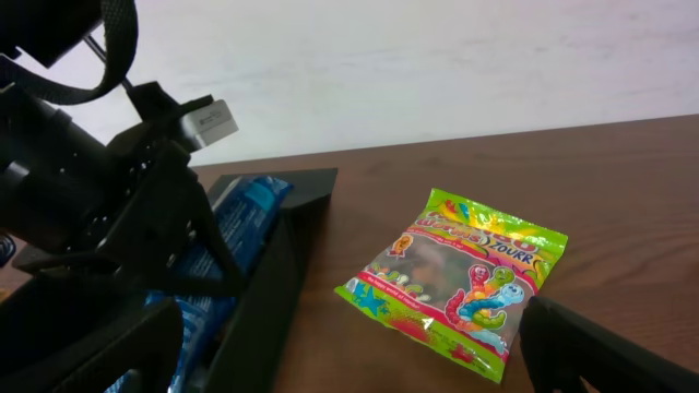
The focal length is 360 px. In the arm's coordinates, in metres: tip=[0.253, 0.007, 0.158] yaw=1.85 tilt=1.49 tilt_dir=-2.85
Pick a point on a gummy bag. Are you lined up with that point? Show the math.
Gummy bag: pixel (445, 287)
Spot straight below the gripper: below the picture
Offset right in the picture ≈ 0.058 m
Offset up in the picture ≈ 0.150 m
Picture right, in the arm's axes = (cos(yaw), sin(yaw)) = (cos(1.85), sin(1.85)) = (-0.276, 0.961)
Picture up, in the arm's axes = (-sin(yaw), cos(yaw)) = (-0.961, -0.276)
Move = offset right × picture right + offset up × picture up = 0.058 × (-0.276, 0.961) + 0.150 × (-0.961, -0.276) = (-0.160, 0.014) m
New position = tip + move = (0.253, 0.007) + (-0.160, 0.014) = (0.093, 0.021) m
Length of the move = √((-0.160)² + 0.014²) = 0.161 m
Lined up (within 0.02 m)? 0.161 ≥ 0.02, so no
